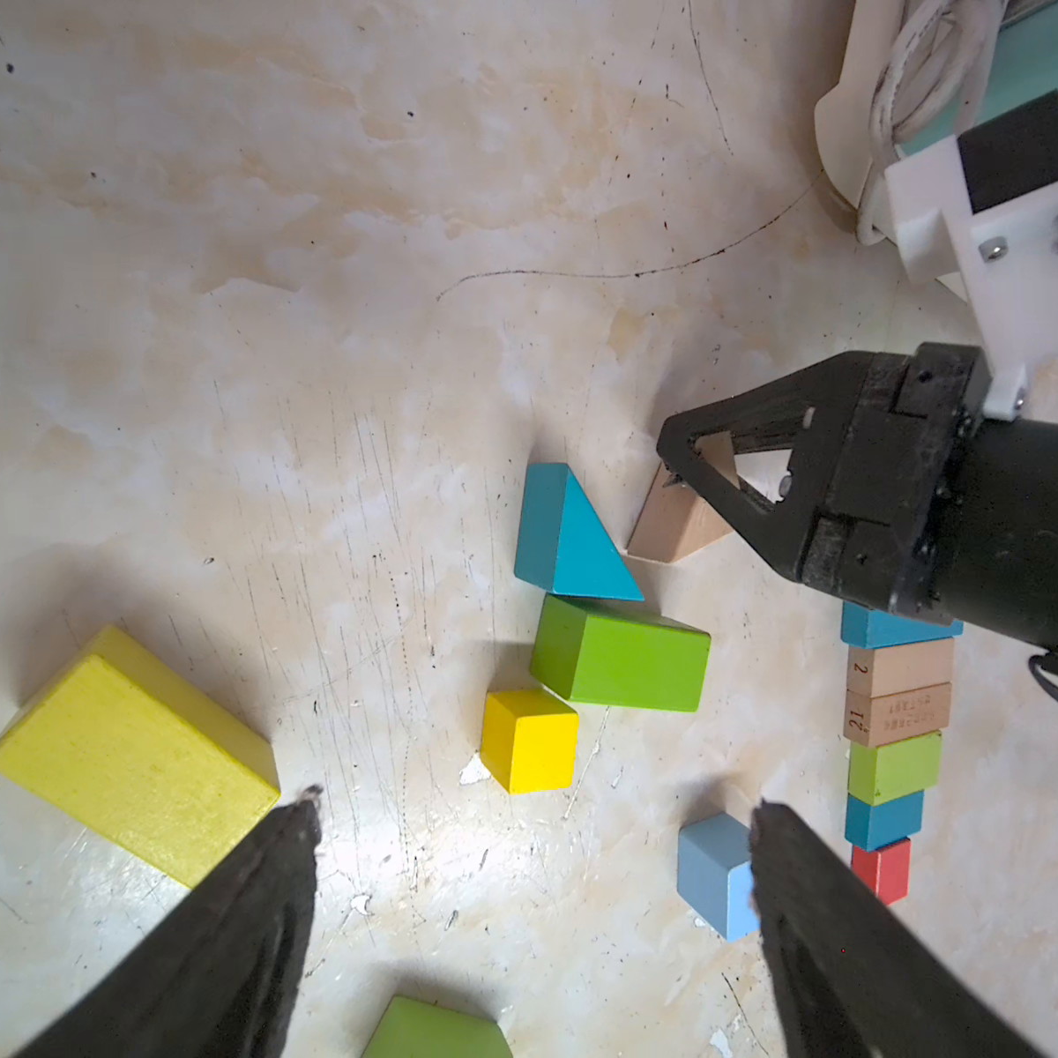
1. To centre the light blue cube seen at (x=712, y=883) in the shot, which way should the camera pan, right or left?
right
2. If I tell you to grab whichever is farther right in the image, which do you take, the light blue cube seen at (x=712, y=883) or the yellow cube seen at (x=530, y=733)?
the light blue cube
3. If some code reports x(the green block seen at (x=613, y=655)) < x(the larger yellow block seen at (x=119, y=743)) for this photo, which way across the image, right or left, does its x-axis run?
left
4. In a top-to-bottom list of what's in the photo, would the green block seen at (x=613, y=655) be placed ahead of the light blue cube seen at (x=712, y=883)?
yes
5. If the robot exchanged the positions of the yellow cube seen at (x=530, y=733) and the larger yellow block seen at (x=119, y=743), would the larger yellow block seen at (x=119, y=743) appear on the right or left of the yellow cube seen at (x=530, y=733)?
right
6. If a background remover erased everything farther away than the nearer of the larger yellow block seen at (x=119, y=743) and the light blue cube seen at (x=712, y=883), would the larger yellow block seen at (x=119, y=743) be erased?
no
